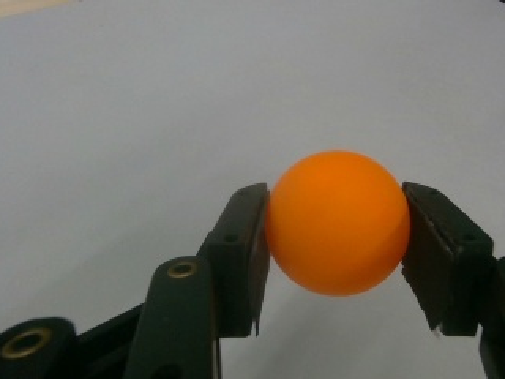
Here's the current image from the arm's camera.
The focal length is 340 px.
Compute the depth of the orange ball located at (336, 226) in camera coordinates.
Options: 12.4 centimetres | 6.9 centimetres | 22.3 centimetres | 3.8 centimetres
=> 6.9 centimetres
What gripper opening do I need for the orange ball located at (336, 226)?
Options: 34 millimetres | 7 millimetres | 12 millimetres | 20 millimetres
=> 34 millimetres
